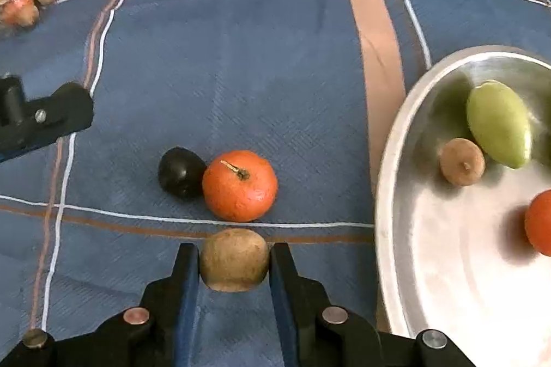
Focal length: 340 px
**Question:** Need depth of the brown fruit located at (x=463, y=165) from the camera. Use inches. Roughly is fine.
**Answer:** 5 inches

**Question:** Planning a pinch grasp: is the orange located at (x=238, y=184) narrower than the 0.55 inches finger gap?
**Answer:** no

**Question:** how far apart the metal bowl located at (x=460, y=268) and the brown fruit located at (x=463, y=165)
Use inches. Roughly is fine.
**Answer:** 2 inches

